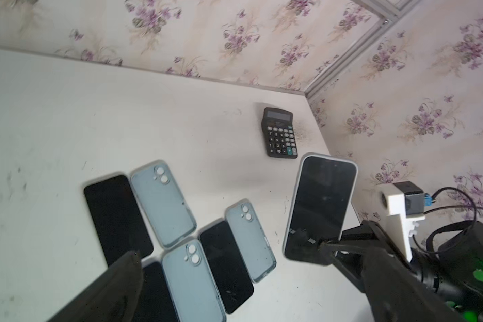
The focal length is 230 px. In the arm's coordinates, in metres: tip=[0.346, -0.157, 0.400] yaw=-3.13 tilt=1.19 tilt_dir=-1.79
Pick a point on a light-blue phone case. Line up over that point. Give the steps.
Light-blue phone case: at (161, 197)
Where the gripper would land: (130, 309)
Error right in the image ~ 0.006 m
Error up in the image ~ 0.168 m
Image right, in the arm's axes = (cos(yaw), sin(yaw)) = (cos(-3.13), sin(-3.13)) = (-1.000, -0.012)
Image up, in the arm's axes = (-sin(yaw), cos(yaw)) = (0.012, -1.000)
Move = error right * image right + error up * image up = 0.006 * (-1.000, -0.012) + 0.168 * (0.012, -1.000) = (-0.004, -0.168) m
Goal = tip + move = (0.346, -0.157) + (-0.004, -0.168) = (0.342, -0.325) m
Distance to move = sqrt((-0.004)**2 + (-0.168)**2) = 0.168 m
Lined up already (within 0.02 m)? 0.168 >= 0.02, so no
